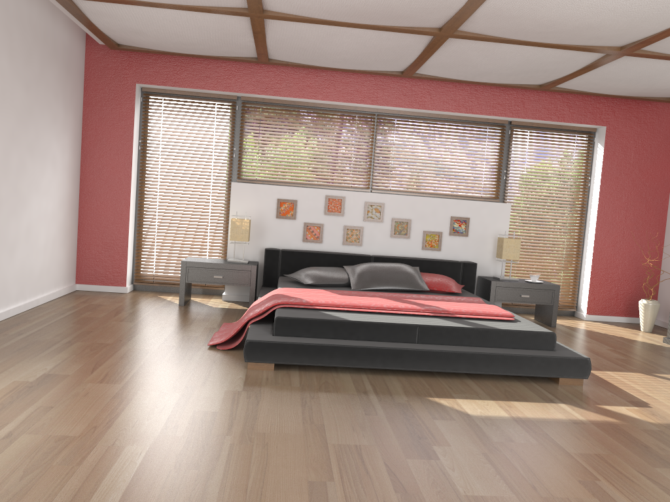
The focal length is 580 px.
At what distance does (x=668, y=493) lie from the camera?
226cm

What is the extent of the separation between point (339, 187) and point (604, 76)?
271 cm

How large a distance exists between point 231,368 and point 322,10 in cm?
245

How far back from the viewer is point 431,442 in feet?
8.52

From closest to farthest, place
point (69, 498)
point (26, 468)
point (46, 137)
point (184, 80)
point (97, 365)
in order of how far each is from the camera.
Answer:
point (69, 498)
point (26, 468)
point (97, 365)
point (46, 137)
point (184, 80)

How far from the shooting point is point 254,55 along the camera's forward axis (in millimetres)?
5431

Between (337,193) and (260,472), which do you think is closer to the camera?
(260,472)

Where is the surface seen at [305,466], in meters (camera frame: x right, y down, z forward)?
(-0.12, 0.84, 2.27)

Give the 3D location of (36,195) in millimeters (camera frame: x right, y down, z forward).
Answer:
(-2472, -459, 4813)

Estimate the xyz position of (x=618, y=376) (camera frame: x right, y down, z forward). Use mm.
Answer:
(1967, 869, 4024)

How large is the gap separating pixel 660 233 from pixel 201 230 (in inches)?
196

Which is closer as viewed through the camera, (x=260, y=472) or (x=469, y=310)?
(x=260, y=472)

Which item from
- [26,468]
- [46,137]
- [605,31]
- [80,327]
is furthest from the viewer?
[46,137]

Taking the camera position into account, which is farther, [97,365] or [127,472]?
[97,365]

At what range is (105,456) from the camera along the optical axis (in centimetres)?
222

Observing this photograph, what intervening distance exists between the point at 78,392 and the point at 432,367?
6.60ft

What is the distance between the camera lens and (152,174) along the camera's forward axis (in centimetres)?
600

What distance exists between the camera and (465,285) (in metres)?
5.90

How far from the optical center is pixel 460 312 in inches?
162

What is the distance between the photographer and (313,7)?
3895mm

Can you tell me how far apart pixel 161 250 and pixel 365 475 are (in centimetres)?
446

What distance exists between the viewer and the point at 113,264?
5.87 metres

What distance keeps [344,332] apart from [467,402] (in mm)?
888
